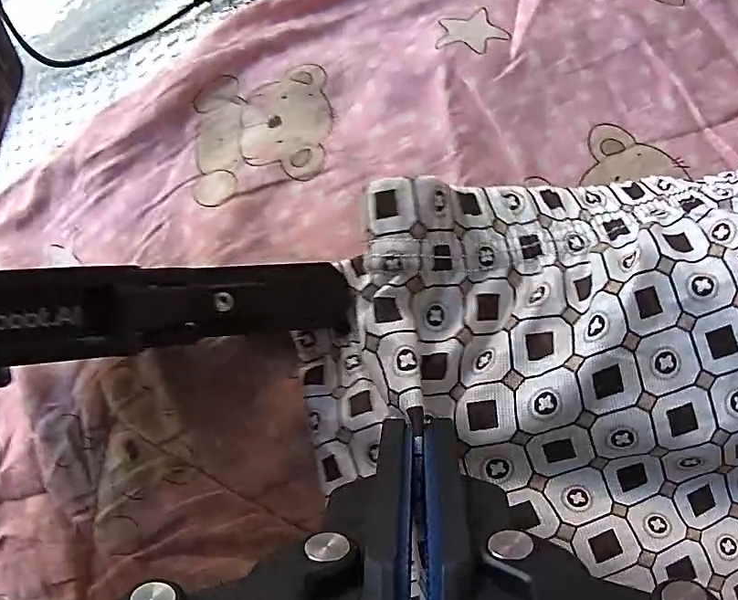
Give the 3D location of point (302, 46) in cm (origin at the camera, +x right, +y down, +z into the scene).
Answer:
(-2.8, -10.1, 20.7)

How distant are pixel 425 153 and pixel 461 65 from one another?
0.040m

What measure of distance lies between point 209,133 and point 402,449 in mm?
153

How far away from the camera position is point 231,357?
16.9cm

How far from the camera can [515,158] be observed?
16.9 cm

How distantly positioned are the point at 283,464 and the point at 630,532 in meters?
0.095

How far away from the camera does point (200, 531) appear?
0.154m

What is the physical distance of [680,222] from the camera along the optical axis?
127 millimetres

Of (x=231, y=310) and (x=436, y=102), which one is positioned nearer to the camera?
(x=231, y=310)

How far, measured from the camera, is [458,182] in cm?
17.0

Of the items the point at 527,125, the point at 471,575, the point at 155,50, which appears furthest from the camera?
the point at 155,50

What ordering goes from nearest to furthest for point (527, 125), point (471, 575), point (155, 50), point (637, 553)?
1. point (471, 575)
2. point (637, 553)
3. point (527, 125)
4. point (155, 50)

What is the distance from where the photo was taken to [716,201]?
0.415 ft

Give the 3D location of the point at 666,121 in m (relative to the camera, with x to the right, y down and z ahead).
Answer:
(0.096, -0.058, 0.158)

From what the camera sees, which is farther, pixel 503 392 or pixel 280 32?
pixel 280 32

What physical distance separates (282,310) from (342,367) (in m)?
0.021

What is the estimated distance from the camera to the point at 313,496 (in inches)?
5.90

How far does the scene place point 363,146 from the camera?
185 millimetres

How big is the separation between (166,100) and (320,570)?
8.03 inches

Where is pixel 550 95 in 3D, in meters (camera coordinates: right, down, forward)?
(0.060, -0.069, 0.173)

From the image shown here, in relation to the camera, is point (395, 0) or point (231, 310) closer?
point (231, 310)

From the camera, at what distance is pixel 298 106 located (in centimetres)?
19.9

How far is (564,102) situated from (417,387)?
10.8cm
